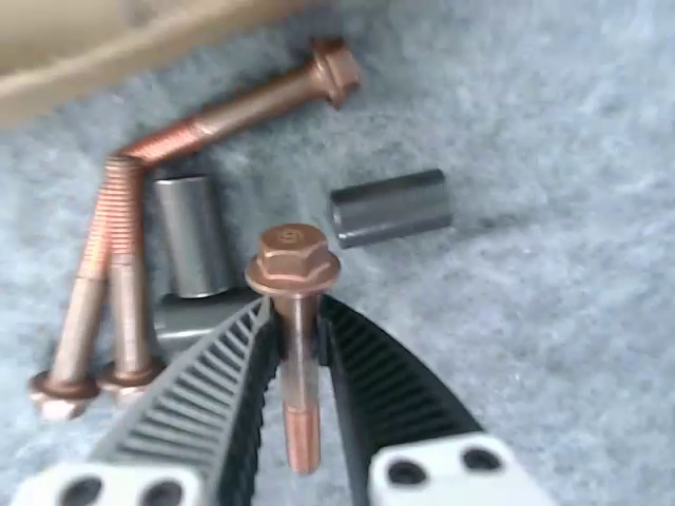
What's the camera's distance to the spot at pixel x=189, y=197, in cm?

14 centimeters

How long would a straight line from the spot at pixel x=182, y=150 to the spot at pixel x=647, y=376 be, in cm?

16 centimeters

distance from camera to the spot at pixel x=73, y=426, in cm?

16 centimeters

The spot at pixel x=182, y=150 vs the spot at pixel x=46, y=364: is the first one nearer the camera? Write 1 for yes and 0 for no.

1

